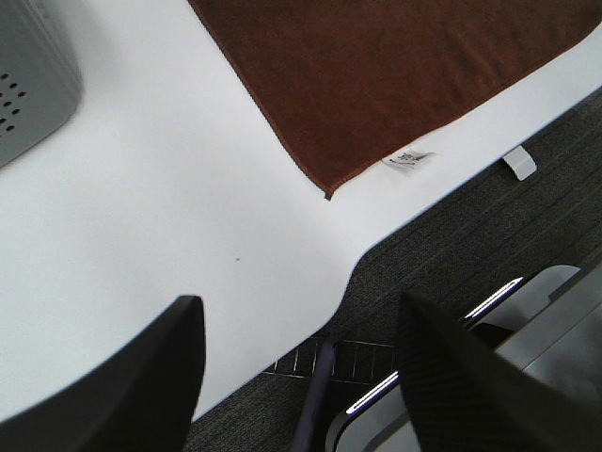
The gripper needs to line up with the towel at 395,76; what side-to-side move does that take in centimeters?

8.2 cm right

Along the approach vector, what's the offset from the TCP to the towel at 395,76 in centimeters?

28.6 cm

